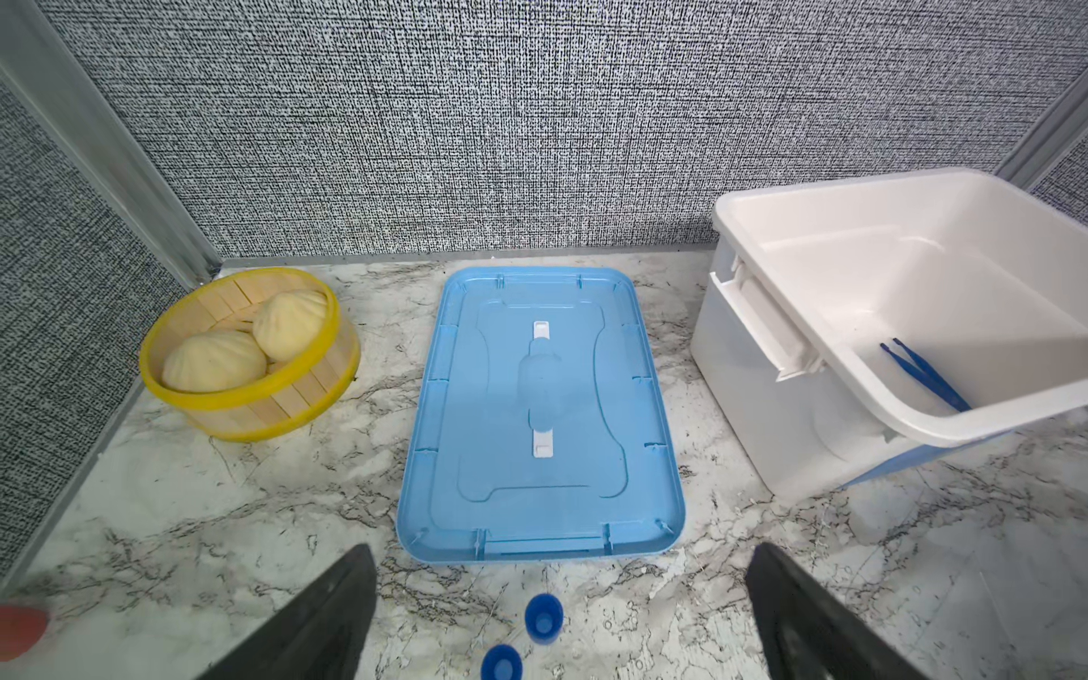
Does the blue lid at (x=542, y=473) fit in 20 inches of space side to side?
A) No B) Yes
B) Yes
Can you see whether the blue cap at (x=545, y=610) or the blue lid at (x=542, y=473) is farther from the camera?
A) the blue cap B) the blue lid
B) the blue lid
